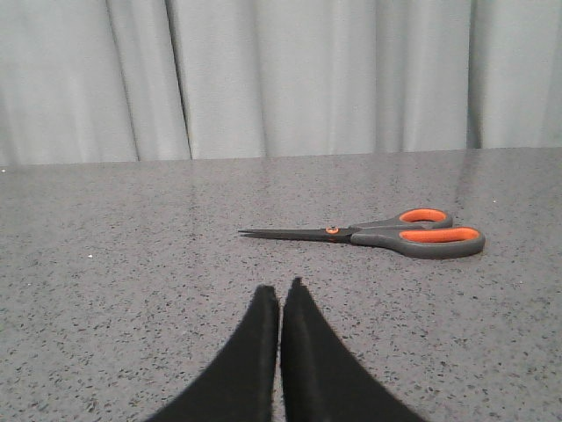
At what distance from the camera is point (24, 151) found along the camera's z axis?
0.61 metres

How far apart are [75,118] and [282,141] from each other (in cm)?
28.1

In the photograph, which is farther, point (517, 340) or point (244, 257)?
point (244, 257)

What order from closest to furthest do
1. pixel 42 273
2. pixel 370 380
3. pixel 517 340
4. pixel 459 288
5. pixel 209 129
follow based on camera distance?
pixel 370 380 → pixel 517 340 → pixel 459 288 → pixel 42 273 → pixel 209 129

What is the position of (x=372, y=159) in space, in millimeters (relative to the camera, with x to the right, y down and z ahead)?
(126, -47, 601)

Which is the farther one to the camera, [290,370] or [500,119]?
[500,119]

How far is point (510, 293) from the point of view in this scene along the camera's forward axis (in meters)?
0.30

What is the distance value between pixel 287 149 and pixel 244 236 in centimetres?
27.5

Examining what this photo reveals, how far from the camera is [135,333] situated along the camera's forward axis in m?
0.26

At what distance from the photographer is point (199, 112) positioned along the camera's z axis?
0.58 meters

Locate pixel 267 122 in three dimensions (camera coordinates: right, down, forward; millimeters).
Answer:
(-21, -102, 625)

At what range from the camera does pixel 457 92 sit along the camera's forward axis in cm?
60.6

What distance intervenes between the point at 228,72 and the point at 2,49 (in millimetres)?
295

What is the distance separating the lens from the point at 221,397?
66 millimetres

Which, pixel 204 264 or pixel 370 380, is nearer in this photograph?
pixel 370 380

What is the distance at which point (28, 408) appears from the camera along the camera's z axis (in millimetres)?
213

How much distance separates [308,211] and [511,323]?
0.695 feet

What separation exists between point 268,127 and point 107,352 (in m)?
0.43

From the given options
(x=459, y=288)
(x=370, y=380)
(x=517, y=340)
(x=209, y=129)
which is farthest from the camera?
(x=209, y=129)

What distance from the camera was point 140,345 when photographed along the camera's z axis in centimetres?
25.3

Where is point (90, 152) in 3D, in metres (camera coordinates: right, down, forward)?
(-0.263, -0.056, 0.599)

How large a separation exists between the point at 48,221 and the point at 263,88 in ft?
1.06

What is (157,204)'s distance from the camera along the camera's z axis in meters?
0.46
